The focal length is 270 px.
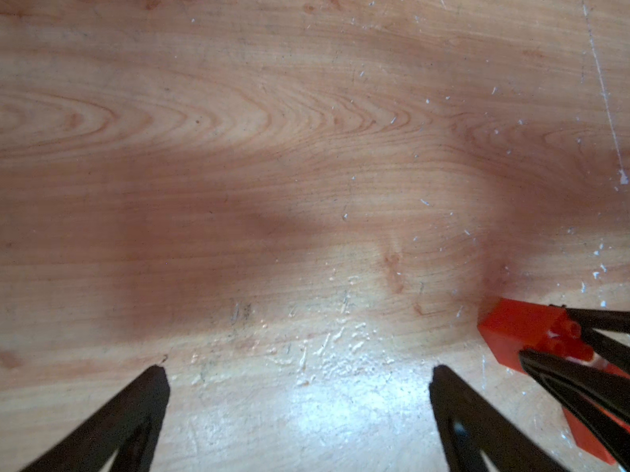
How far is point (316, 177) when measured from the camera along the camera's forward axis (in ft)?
0.551

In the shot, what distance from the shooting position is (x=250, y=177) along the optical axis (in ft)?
0.510

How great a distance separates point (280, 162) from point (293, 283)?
6.9 cm

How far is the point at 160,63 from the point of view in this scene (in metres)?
0.144

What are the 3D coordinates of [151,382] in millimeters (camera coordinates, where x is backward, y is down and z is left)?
(-85, 45, 54)

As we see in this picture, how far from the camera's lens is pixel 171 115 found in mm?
144

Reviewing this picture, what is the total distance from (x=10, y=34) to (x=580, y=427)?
1.378ft

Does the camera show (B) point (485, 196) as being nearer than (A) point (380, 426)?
No

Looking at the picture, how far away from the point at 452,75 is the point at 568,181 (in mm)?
129

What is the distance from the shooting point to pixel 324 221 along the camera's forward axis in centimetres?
16.8

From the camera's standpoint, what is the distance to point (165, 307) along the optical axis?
0.137 metres

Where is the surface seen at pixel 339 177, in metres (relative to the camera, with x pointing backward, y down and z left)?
(-0.173, -0.036, -0.015)

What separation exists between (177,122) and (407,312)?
0.178m

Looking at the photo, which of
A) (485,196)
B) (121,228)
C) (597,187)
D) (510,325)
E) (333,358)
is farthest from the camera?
(597,187)

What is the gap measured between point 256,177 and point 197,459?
14.6 cm

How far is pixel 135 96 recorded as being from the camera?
0.455ft

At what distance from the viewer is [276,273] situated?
0.513ft

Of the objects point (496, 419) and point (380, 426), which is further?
point (380, 426)

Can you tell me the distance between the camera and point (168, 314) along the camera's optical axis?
5.41 inches

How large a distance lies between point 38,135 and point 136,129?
4.5cm

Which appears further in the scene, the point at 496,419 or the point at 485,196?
the point at 485,196

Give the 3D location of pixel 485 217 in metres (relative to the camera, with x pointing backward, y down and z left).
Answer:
(-0.205, -0.013, -0.124)

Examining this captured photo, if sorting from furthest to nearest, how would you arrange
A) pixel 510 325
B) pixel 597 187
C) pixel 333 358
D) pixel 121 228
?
pixel 597 187
pixel 510 325
pixel 333 358
pixel 121 228
